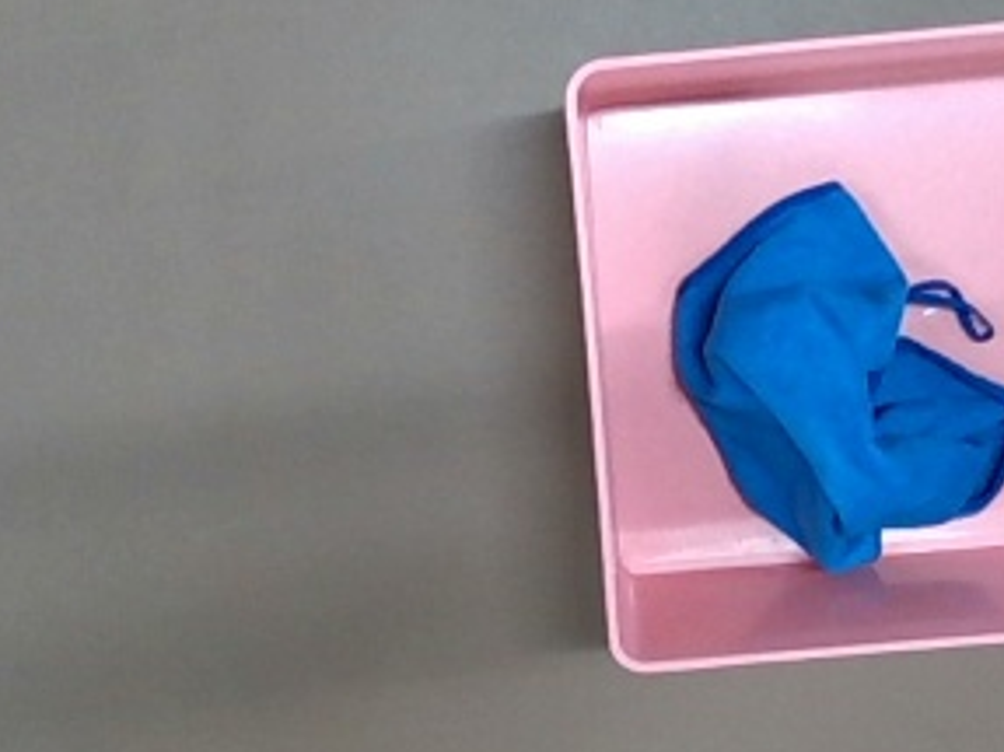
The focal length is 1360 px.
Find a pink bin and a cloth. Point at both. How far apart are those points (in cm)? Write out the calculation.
Pink bin: at (988, 620), depth ≈ 55.3 cm
Cloth: at (830, 410), depth ≈ 55.3 cm
Difference in the image plane ≈ 10.8 cm
Depth difference = 55.3 - 55.3 = 0.0 cm
Total distance = sqrt(difference in the image plane^2 + depth difference^2) = sqrt(10.8^2 + 0.0^2) = 10.8 cm
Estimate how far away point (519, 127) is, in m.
0.604
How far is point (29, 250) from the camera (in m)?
0.624
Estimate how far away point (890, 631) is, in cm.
55.5
